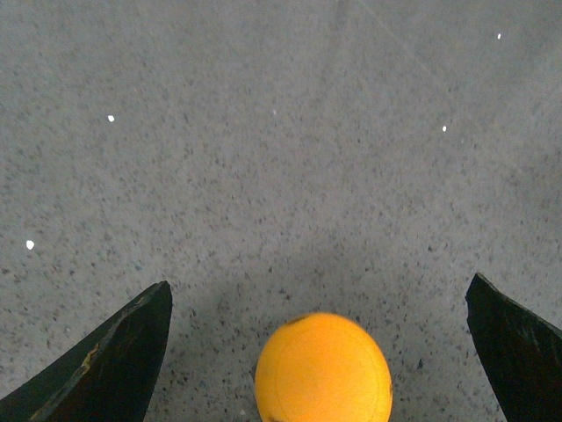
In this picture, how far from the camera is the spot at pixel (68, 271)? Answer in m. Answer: Approximately 0.178 metres
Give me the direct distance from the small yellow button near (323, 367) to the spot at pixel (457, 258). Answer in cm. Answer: Approximately 15.4 centimetres
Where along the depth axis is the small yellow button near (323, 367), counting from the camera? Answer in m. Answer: Approximately 0.090 metres
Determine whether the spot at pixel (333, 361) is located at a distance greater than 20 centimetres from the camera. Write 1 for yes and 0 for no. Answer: 0
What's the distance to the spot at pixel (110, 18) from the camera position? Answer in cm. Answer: Approximately 31.8 centimetres
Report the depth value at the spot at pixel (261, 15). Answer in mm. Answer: Approximately 352 millimetres
